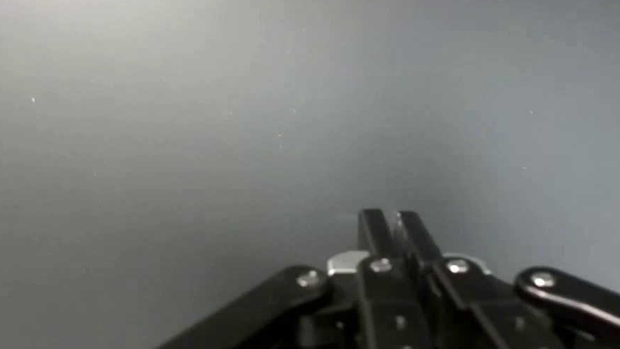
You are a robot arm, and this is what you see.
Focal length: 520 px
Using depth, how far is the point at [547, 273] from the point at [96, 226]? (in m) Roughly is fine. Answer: Estimated: 0.23 metres.
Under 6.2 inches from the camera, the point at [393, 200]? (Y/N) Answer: N.
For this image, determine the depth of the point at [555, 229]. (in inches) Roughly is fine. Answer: Looks like 10 inches.
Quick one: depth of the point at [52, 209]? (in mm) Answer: It's roughly 276 millimetres from the lens.
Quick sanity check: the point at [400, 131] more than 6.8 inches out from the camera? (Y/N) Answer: Y.
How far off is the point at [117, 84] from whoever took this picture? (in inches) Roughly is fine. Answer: The camera is 11 inches from the point at [117, 84].
